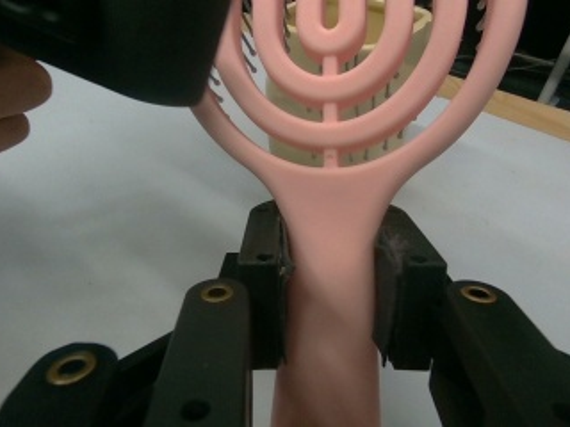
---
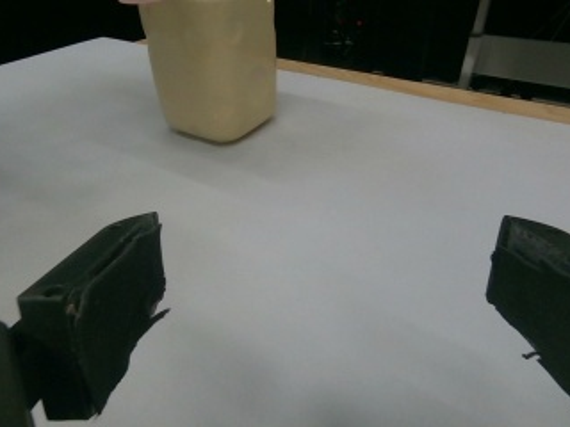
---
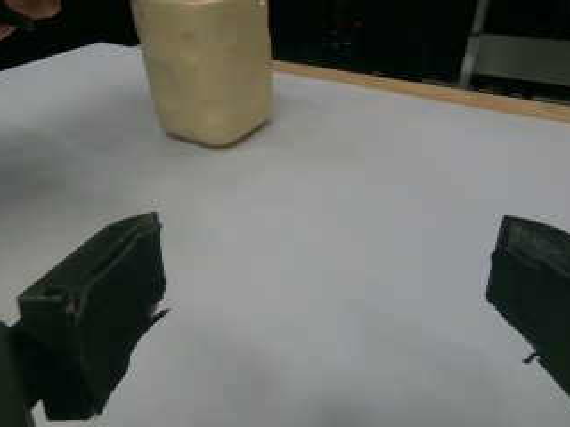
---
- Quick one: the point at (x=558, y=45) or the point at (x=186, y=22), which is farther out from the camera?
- The point at (x=558, y=45)
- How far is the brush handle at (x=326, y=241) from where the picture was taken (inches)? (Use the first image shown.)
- 2.9 inches
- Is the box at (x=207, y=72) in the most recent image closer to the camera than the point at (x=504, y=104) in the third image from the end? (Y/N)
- Y
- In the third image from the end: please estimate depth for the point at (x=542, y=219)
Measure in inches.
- 10.3 inches
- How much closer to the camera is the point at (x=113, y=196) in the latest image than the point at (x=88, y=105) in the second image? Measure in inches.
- 4.9 inches
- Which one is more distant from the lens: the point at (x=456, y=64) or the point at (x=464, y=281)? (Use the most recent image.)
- The point at (x=456, y=64)
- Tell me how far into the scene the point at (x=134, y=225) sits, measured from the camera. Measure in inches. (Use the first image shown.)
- 10.4 inches
